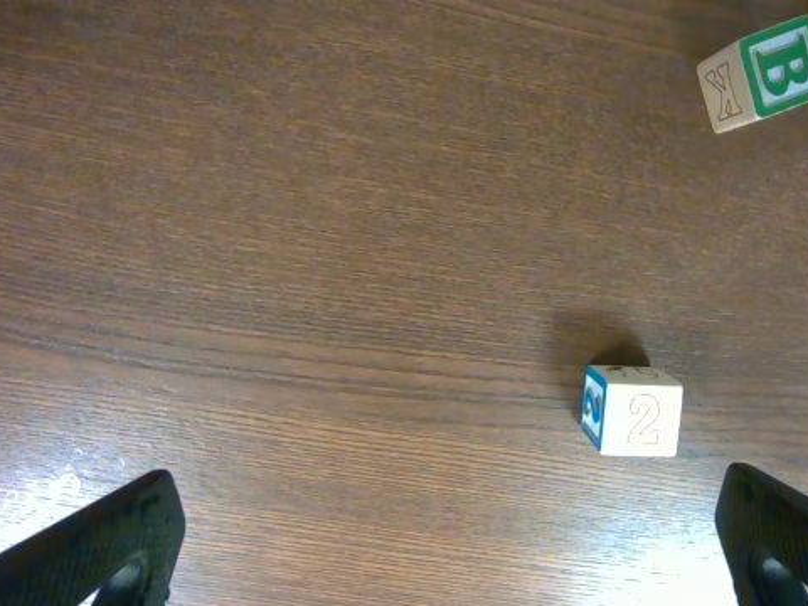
- Which direction, left or right, aligns the end effector with the number block at pixel (630,413)? Format: JSON
- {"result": "right"}
- How far should I advance the hand so its fingertips are level with the number block at pixel (630,413) in mm? Format: JSON
- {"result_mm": 101}
